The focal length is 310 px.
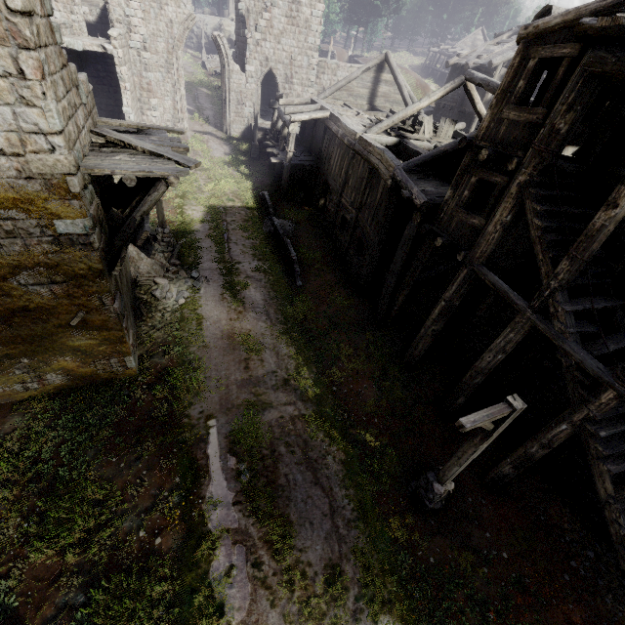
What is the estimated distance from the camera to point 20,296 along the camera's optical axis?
24.6ft

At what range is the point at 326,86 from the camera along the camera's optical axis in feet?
95.7

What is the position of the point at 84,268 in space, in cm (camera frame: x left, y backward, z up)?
(558, -764, 109)

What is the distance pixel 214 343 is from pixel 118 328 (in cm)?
346

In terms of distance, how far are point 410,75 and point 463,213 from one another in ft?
131

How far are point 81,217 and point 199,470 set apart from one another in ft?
23.0

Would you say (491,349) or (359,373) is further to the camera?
(359,373)

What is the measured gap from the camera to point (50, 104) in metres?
5.61

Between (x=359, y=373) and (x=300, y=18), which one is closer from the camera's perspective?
(x=359, y=373)

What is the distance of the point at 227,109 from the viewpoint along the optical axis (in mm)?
26828

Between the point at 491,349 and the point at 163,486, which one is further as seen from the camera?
the point at 491,349

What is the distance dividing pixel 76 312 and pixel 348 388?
8723 millimetres

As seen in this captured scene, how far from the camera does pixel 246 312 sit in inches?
524

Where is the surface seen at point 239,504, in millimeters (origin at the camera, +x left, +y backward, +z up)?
(1897, -8148, -5004)

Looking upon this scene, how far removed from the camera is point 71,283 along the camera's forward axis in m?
7.77

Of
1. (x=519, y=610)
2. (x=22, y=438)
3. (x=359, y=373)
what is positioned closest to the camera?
(x=519, y=610)

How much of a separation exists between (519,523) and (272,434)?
294 inches

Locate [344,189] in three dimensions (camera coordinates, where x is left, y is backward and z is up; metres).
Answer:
(-1.74, -17.12, 6.72)

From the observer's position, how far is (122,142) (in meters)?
8.55

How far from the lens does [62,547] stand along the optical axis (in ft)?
24.2

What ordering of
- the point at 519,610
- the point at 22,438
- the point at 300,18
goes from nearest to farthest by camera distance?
the point at 519,610 < the point at 22,438 < the point at 300,18

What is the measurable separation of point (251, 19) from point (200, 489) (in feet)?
120

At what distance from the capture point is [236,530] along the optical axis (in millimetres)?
7711
